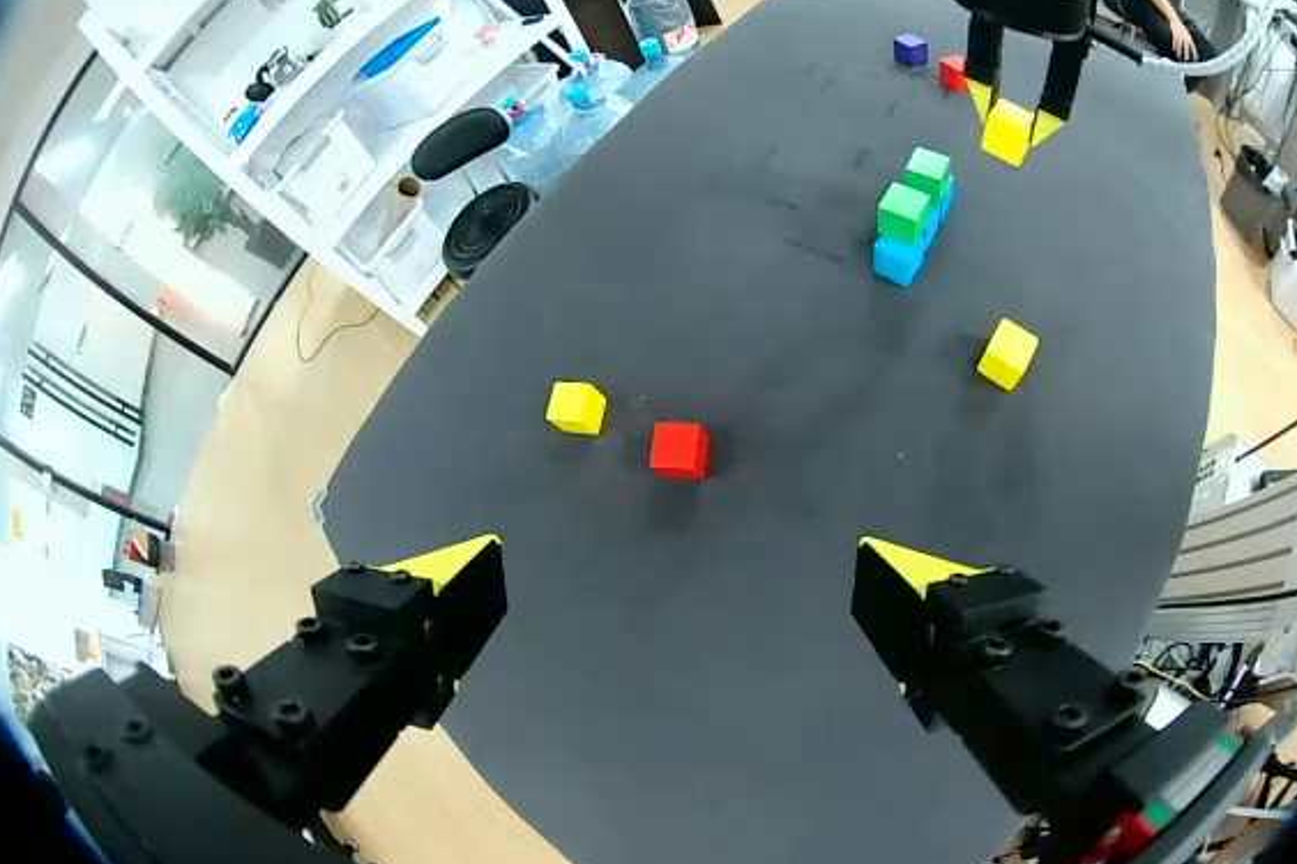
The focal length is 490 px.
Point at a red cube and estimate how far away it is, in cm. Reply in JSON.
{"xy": [683, 443], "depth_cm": 30.5}
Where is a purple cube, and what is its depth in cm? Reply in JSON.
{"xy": [913, 51], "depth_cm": 42.4}
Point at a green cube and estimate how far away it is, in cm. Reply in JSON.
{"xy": [901, 206], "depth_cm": 29.6}
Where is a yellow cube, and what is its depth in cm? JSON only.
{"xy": [1005, 362], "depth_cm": 25.8}
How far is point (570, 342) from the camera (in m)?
0.41
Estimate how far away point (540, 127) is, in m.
1.27
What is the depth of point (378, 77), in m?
1.04
